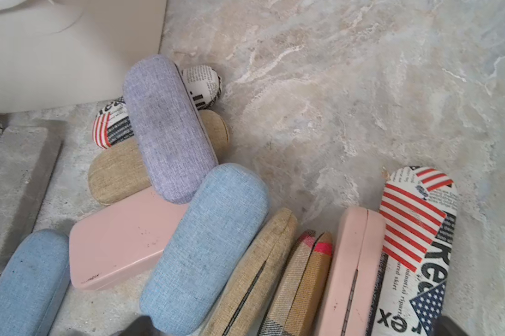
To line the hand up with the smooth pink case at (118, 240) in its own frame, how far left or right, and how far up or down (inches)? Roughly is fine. 7 to the left; 5 down
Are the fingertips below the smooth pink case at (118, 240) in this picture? yes
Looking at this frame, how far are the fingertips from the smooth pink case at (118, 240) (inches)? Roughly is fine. 11
